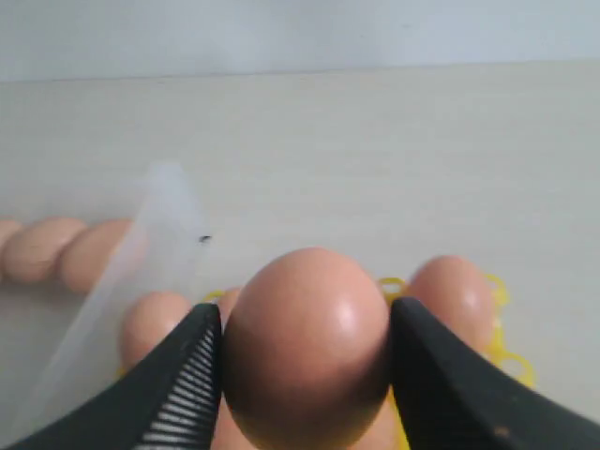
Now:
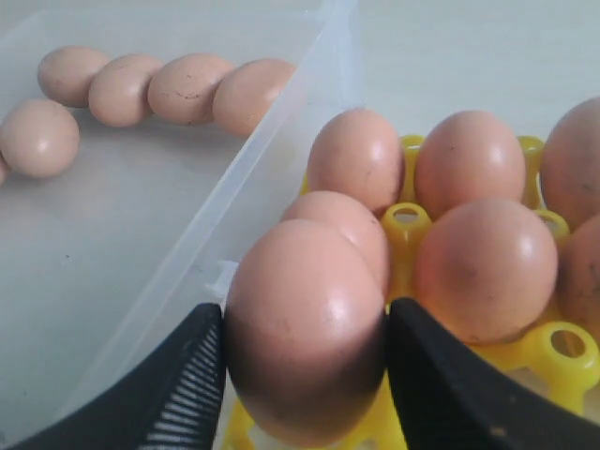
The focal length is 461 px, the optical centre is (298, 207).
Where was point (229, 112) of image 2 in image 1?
[72, 277]
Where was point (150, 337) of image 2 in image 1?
out of view
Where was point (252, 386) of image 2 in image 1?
on the gripper
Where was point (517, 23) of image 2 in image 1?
[338, 132]
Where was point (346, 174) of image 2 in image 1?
hidden
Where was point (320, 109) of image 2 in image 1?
[151, 264]
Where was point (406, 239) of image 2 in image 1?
hidden
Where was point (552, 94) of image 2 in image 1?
[358, 204]
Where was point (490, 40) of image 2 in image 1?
[315, 152]
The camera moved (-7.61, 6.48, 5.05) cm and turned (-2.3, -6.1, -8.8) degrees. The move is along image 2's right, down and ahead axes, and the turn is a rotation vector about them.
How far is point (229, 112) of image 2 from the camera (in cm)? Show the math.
Match in image 1: (72, 277)
Lens distortion: small
Corrected for the turn = (72, 277) rotated by (2.3, 6.1, 8.8) degrees = (124, 226)
Parallax in y = 226 - 112 = 114 px
Pixels from centre = 226 - 207 = 19 px
Depth = (focal length * move down - pixels from centre * move ahead) / parallax = (461 * 6.48 - 19 * 5.05) / 114 = (2987.28 - 95.95) / 114 = 2891.33 / 114 = 25.4 cm
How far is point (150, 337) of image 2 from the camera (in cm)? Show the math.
Match in image 1: out of view, so can't triangulate
Depth ~ 13.7 cm
